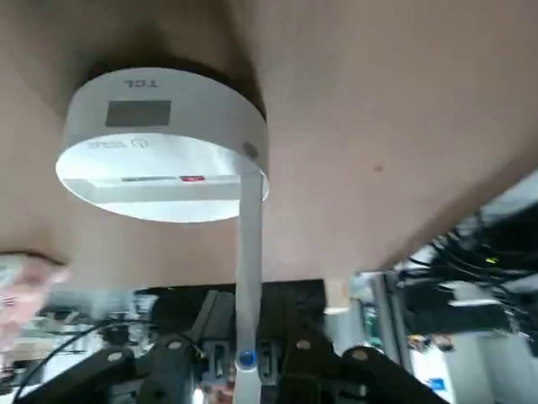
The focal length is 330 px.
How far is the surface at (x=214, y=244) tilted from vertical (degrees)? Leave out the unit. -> 90
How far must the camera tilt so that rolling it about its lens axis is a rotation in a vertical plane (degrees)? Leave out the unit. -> 25
